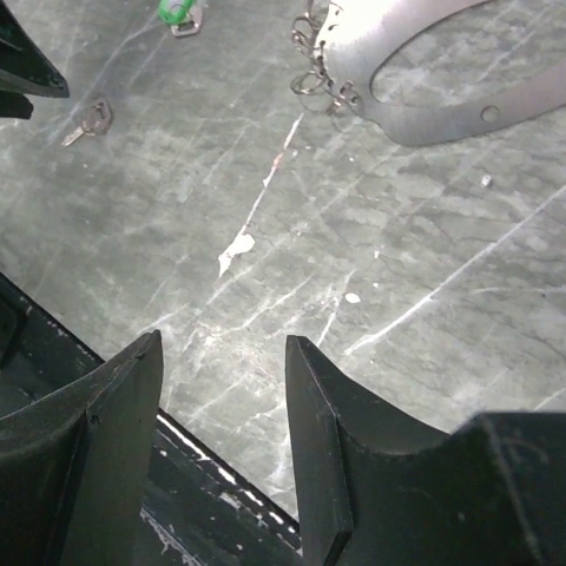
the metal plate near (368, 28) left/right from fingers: 3.1 inches to the right
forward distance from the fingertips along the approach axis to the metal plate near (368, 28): 8.9 inches
